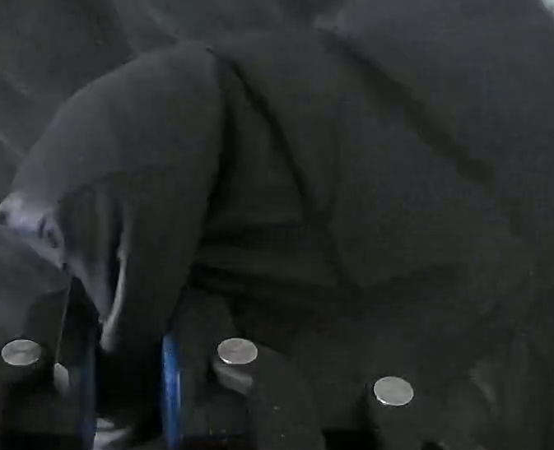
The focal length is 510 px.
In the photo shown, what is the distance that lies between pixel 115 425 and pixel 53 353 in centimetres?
2.6

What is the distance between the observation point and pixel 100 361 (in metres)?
0.090

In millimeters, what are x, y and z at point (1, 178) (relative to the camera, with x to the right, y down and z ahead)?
(-114, -17, 191)

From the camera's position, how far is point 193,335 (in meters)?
0.090

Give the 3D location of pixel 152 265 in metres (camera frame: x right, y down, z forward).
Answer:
(-0.023, 0.008, 0.093)

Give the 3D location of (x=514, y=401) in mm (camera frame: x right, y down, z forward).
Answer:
(97, 71, 178)

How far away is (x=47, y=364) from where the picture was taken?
76mm

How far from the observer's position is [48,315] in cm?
8.9

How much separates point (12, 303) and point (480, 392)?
171 mm

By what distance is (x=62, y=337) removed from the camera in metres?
0.084

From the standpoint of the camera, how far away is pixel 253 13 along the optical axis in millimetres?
267

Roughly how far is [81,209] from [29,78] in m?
0.161

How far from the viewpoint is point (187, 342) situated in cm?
8.8

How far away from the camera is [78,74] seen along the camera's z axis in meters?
0.222

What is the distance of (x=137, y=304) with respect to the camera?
91 mm
